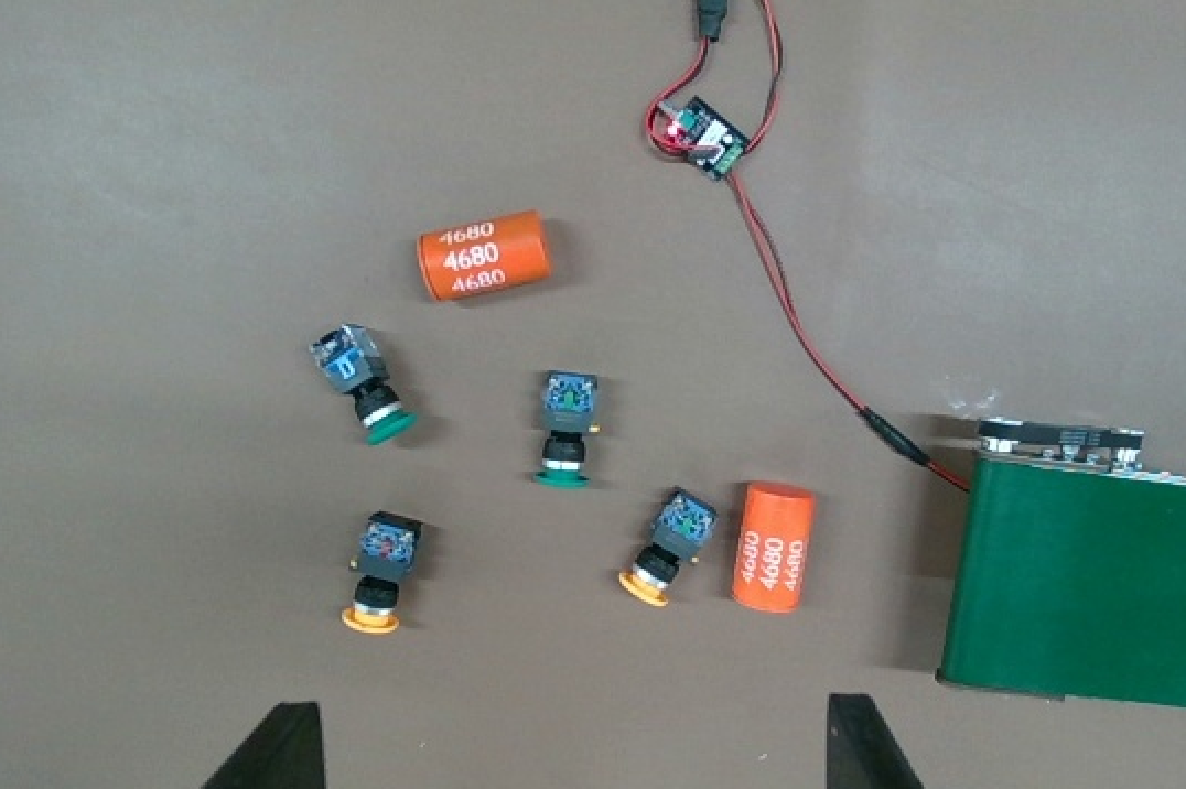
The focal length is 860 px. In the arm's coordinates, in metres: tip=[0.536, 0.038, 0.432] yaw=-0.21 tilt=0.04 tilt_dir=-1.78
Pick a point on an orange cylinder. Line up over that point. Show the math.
Orange cylinder: at (499, 252)
Spot straight below the gripper: (621, 401)
Offset right in the image: about -0.075 m
Offset up in the image: about 0.105 m
Image right, in the arm's axes = (cos(yaw), sin(yaw)) = (cos(-0.21), sin(-0.21)) = (0.978, -0.208)
Image up, in the arm's axes = (-sin(yaw), cos(yaw)) = (0.208, 0.978)
Move = offset right * image right + offset up * image up = -0.075 * (0.978, -0.208) + 0.105 * (0.208, 0.978) = (-0.052, 0.118) m
New position = tip + move = (0.536, 0.038) + (-0.052, 0.118) = (0.484, 0.156) m
Distance to move = sqrt((-0.052)^2 + 0.118^2) = 0.129 m
Lined up before the move (within 0.02 m)? 0.129 >= 0.02, so no
